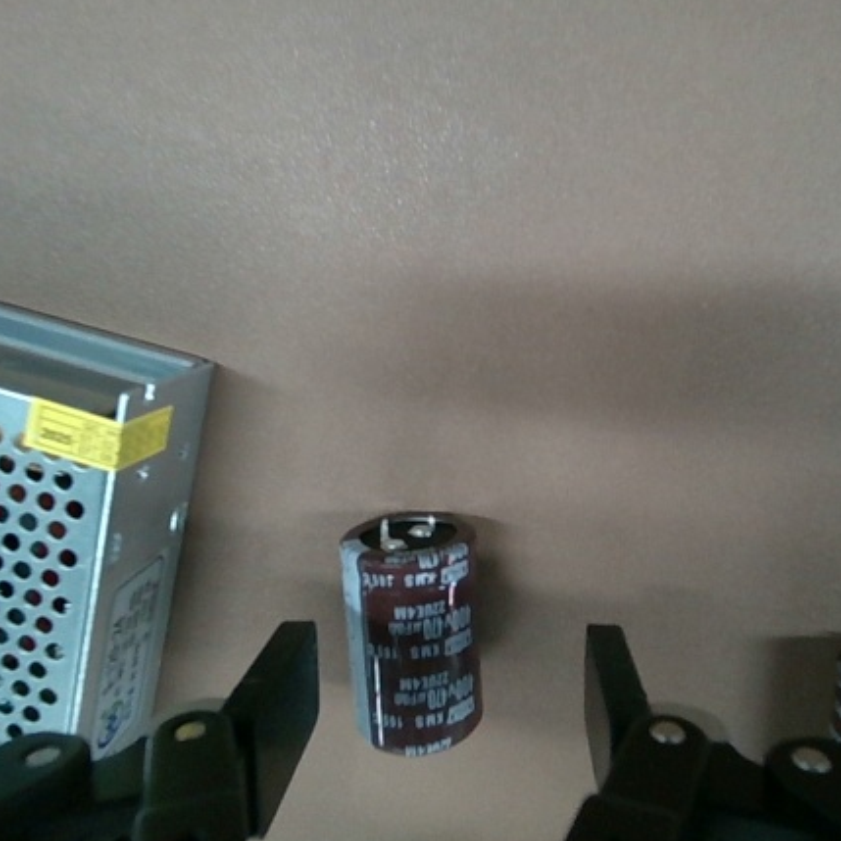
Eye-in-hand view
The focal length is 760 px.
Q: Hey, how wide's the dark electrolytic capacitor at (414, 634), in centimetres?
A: 2.7 cm
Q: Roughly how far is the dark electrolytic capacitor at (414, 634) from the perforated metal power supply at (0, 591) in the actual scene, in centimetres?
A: 8.6 cm
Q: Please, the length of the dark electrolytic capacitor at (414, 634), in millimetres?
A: 52 mm
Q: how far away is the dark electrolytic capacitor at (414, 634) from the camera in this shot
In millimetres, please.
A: 156 mm
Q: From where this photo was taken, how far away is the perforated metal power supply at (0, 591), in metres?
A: 0.155 m
